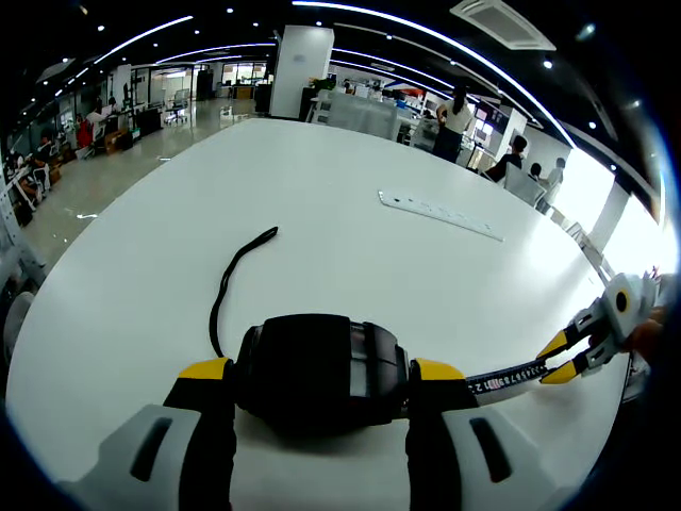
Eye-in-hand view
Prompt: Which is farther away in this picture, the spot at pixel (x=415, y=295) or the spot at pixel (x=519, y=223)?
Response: The spot at pixel (x=519, y=223)

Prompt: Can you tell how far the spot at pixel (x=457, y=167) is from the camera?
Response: 31.4 in

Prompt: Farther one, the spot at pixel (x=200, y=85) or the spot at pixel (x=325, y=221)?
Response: The spot at pixel (x=200, y=85)

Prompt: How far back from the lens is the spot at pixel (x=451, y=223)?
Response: 14.3 in

